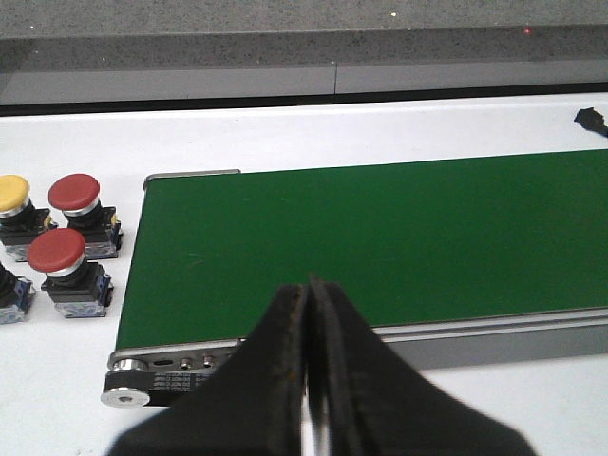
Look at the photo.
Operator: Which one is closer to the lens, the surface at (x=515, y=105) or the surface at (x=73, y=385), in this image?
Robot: The surface at (x=73, y=385).
